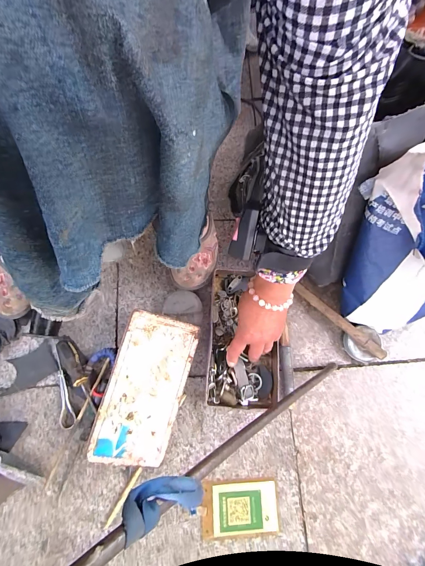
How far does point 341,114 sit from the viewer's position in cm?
18.5

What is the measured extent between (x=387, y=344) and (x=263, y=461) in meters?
0.299

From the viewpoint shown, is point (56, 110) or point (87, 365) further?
point (87, 365)

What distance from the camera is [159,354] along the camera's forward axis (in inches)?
17.13

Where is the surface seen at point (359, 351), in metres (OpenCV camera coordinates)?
(0.248, 0.116, 0.457)

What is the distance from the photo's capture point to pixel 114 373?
40.3 cm

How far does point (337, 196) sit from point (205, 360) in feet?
1.122

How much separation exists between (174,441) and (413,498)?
15.19 inches

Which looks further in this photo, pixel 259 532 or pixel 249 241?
pixel 259 532

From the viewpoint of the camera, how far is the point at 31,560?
38.8cm

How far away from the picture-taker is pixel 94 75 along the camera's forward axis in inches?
4.49

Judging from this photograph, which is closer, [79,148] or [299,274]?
[79,148]

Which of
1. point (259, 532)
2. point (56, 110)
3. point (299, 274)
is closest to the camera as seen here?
point (56, 110)

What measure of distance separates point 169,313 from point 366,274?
31.3 centimetres

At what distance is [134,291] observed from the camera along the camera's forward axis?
498 millimetres

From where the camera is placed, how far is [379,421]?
45.3cm

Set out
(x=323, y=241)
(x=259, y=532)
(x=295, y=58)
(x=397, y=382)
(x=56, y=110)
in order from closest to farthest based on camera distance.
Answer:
(x=56, y=110)
(x=295, y=58)
(x=323, y=241)
(x=259, y=532)
(x=397, y=382)

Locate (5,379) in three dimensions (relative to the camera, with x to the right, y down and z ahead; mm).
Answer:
(-339, 158, 445)

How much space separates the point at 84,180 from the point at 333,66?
16.4 centimetres

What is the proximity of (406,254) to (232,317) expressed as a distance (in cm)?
27.2

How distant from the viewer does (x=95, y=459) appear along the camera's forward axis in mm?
386

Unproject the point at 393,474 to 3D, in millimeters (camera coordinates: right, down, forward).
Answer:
(290, 306, 434)

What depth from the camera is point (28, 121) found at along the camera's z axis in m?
0.115
